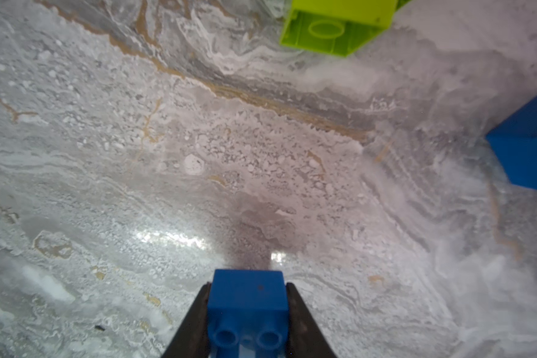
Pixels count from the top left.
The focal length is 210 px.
The lateral shift required before the jaws line up with the lime-green lego seen at <331, 27> is 3.2 cm to the right.
Along where the gripper points, the separation between its tips and the lime-green lego seen at <331, 27> is 3.2 cm.
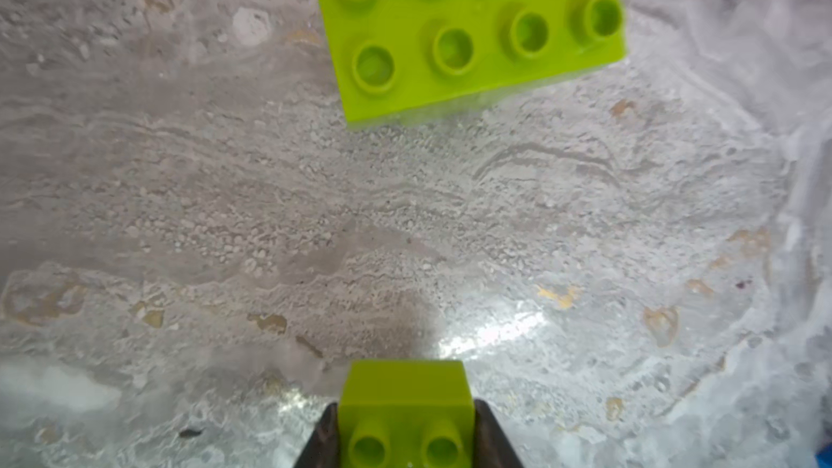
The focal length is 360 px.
The lateral shift required before the jaws line up with the green square brick seen at <470, 9> is 1.3 cm to the right.
Along where the gripper points, the separation between its tips and the green square brick seen at <470, 9> is 2.1 cm.
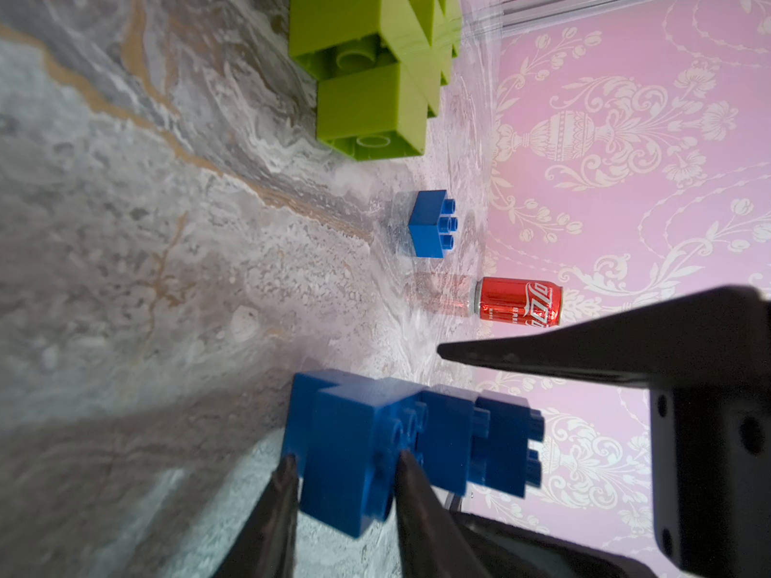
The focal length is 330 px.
The lateral shift required before the jaws line up with the square blue lego brick seen at <434, 223> is 5.5 cm to the right.
Along where the gripper points, the separation between its tips and the square blue lego brick seen at <434, 223> is 13.9 cm.
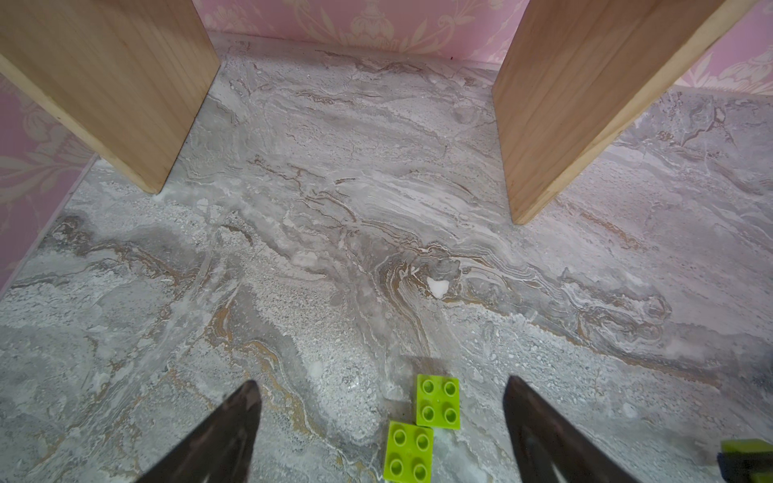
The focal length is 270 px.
The lateral shift required before the jaws line up with the green square brick seen at <409, 443> is 1.8 cm to the right.
Along where the gripper points, the separation between its tips and the green square brick seen at <409, 443> is 4.6 cm.
